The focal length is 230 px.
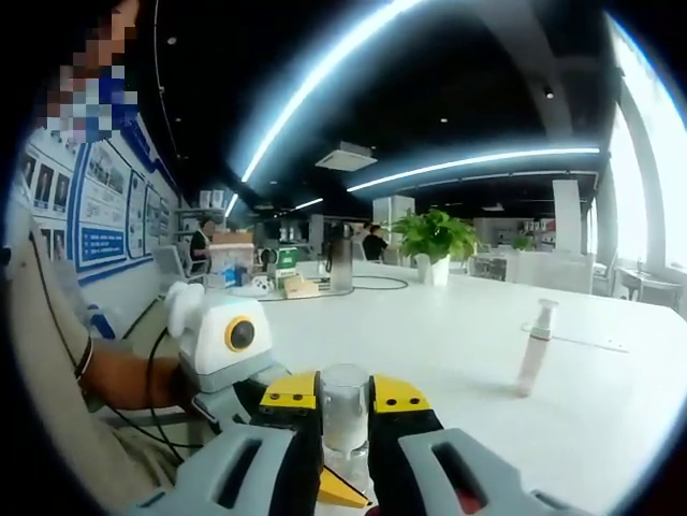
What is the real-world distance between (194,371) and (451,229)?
34.75 inches

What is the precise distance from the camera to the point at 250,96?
82.46 inches

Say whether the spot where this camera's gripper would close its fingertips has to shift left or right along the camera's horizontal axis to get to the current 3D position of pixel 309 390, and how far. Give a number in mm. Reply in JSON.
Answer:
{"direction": "left", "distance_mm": 29}

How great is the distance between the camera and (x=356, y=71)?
1809mm

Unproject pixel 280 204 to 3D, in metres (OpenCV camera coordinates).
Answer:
(-1.895, -1.590, 5.619)

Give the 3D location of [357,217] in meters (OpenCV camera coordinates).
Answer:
(0.124, -1.217, 5.726)

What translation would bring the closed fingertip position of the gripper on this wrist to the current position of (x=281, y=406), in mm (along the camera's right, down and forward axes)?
(-37, -4, -59)

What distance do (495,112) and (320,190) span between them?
4.42 metres

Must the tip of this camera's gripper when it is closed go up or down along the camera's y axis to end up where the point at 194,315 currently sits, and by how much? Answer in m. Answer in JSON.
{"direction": "up", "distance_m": 0.020}

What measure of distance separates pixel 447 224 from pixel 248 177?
5098 mm

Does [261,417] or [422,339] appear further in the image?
[422,339]

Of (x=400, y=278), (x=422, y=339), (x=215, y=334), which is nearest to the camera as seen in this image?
(x=215, y=334)

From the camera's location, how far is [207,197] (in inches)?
173.73

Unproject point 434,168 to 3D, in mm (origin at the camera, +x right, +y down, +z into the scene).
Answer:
(1591, -1910, 3995)

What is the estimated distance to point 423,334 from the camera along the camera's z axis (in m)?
0.42

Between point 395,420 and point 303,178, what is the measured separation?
5.52m

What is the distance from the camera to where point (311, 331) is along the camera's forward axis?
44.8cm

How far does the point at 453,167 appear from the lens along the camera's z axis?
4.01 meters

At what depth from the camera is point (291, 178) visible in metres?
4.99

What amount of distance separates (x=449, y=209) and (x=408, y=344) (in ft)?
18.22

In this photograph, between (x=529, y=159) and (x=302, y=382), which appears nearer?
(x=302, y=382)

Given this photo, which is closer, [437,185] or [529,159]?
[529,159]

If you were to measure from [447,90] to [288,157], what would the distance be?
3151 millimetres

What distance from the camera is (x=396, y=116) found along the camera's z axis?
104.23 inches

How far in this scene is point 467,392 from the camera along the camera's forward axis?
0.23 metres

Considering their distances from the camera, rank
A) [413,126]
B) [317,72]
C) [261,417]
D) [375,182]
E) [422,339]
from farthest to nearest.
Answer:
[375,182] → [413,126] → [317,72] → [422,339] → [261,417]

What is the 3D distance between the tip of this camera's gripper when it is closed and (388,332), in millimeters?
334
